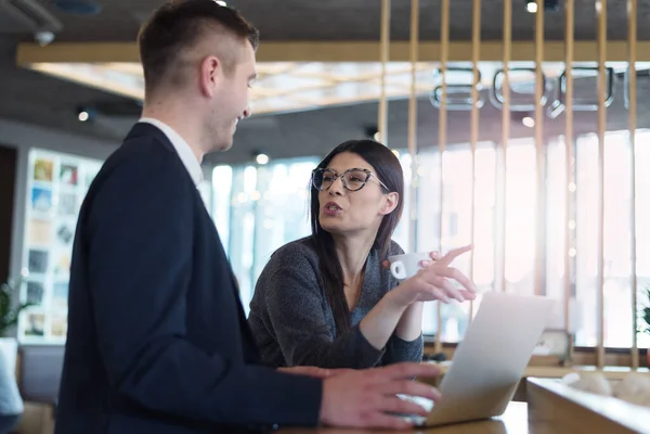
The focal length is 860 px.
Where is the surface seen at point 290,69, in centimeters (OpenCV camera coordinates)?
(-29, -125, 735)

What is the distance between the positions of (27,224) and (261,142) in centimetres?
288

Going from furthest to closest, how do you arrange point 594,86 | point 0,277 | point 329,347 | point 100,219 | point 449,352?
1. point 0,277
2. point 594,86
3. point 449,352
4. point 329,347
5. point 100,219

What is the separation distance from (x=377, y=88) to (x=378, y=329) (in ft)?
21.6

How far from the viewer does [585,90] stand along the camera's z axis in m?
7.03

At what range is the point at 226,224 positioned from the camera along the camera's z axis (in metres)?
12.0

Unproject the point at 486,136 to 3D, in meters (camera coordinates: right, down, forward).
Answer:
(1.78, -0.89, 9.48)

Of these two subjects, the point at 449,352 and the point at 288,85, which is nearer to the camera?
the point at 449,352

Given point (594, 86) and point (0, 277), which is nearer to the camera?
point (594, 86)

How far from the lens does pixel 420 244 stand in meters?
10.5

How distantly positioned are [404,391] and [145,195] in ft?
1.45

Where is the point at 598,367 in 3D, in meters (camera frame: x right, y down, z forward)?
(1.38, 0.76, 4.36)

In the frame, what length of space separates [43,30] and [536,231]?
12.4 feet

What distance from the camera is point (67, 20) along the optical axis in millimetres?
6480

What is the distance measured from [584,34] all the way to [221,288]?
5926mm

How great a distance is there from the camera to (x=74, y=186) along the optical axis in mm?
10367

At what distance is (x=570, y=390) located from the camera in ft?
4.25

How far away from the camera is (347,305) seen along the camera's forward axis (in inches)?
83.0

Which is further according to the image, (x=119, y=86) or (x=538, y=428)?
(x=119, y=86)

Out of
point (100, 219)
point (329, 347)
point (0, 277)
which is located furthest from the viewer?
point (0, 277)

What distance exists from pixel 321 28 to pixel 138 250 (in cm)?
577

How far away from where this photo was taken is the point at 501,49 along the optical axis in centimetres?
658

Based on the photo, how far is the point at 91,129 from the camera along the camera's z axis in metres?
9.98
